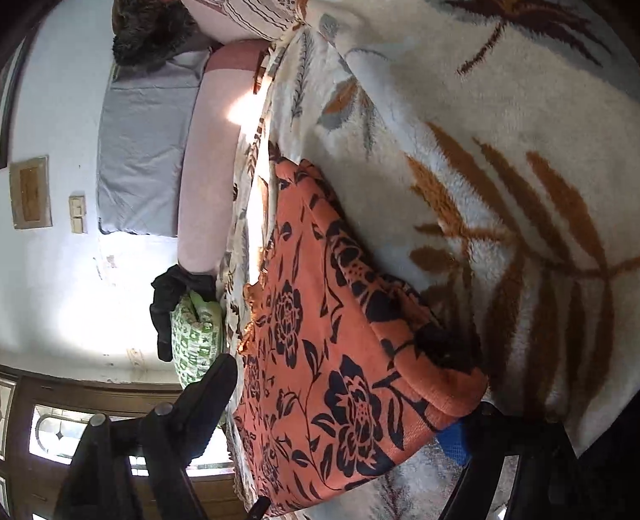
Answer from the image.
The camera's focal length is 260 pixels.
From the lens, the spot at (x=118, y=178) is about 646 millimetres away.
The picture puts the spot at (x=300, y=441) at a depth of 159 millimetres.
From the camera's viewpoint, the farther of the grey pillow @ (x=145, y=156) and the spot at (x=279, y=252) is the grey pillow @ (x=145, y=156).
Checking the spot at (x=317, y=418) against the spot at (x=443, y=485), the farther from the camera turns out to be the spot at (x=317, y=418).
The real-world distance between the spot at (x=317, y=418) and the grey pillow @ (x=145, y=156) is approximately 862 millimetres.
